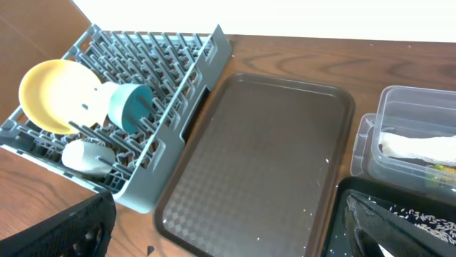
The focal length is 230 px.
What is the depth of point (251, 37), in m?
0.66
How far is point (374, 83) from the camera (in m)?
0.48
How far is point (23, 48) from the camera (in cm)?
76.6
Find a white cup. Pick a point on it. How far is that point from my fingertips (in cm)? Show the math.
Where the fingertips would meet: at (225, 212), depth ≈ 9.5 cm
White cup: at (81, 152), depth ≈ 47.5 cm
Forward = object depth - fingertip depth = 47.5 - 9.5 = 38.0 cm
Right of the fingertips ≈ -29.8 cm
Down from the fingertips ≈ 1.7 cm
Distance = √(forward² + right² + down²) = √(38.0² + (-29.8)² + 1.7²) = 48.3 cm
